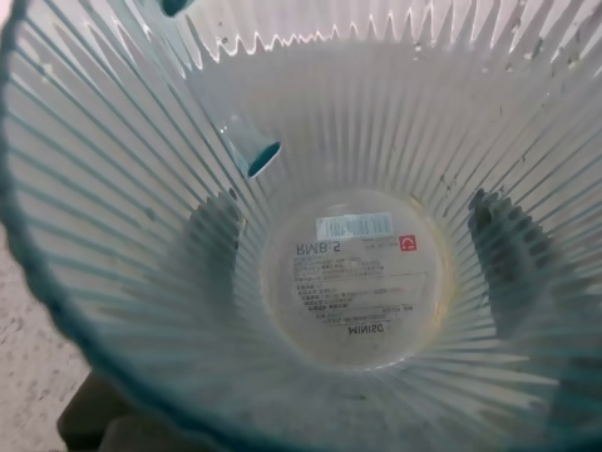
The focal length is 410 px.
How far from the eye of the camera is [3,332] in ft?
0.857

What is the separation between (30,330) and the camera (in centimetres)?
25.9

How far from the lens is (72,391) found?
23.8 cm

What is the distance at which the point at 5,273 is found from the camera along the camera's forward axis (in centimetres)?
27.9

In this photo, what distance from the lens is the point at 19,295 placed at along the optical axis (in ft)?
0.887

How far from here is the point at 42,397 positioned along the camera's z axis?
24.1 centimetres

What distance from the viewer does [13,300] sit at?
26.9cm
